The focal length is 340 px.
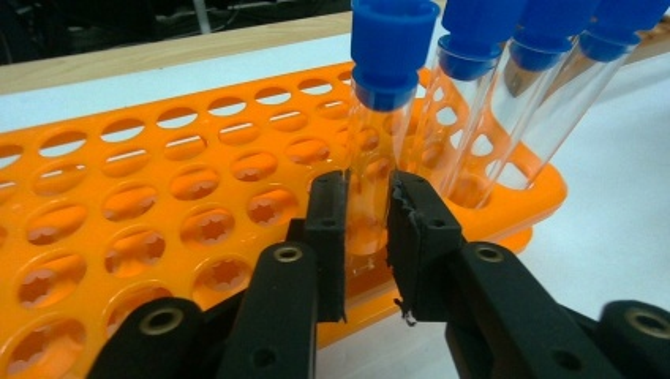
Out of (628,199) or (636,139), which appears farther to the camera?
(636,139)

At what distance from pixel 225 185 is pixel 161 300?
0.227 ft

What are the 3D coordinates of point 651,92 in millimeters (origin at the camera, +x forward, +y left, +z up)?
(272, -253, 78)

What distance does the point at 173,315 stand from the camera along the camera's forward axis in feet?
0.195

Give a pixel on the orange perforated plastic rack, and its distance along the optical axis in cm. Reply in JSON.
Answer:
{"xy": [158, 213], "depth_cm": 11.7}

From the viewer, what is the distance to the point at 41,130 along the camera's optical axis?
0.474ft

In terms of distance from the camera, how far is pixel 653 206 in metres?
0.190

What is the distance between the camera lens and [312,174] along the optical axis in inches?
5.21

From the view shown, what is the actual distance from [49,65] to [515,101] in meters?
0.393

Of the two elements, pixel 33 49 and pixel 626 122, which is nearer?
pixel 626 122

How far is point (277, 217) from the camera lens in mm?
121

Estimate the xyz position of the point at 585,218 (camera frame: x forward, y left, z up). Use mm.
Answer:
(183, -134, -15)

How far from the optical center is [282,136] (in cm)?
14.6

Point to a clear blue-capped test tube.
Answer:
(380, 142)

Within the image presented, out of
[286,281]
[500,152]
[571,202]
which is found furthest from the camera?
[571,202]

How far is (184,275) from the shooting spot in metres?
0.100

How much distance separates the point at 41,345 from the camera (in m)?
0.092

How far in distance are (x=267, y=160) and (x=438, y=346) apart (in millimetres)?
101

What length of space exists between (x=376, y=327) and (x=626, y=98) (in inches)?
10.85
